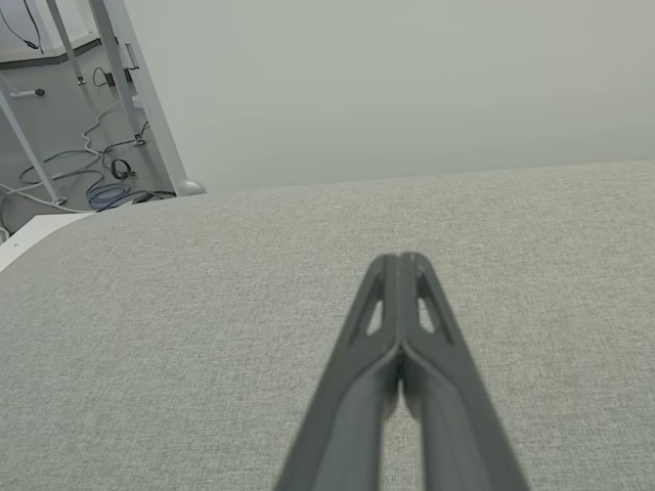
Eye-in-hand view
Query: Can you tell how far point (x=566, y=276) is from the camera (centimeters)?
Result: 31.4 centimeters.
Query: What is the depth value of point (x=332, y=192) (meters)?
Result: Its depth is about 0.485 meters.
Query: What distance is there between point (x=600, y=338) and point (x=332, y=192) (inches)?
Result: Somewhere around 11.1 inches.
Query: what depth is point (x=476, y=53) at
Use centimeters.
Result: Depth: 61.6 centimeters.
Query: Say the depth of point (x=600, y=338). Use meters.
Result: Close to 0.269 meters.
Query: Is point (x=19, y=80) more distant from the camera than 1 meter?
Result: Yes
